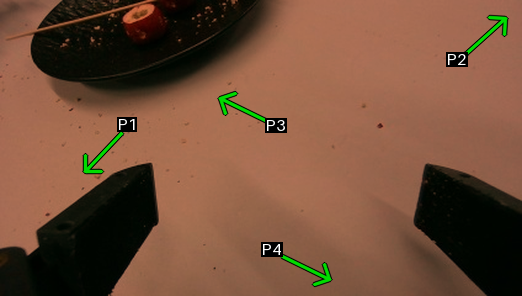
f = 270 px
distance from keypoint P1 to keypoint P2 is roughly ten inches
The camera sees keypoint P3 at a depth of seven inches.
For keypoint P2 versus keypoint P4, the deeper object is keypoint P2.
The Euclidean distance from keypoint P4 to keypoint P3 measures five inches.
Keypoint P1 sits six inches from the camera.
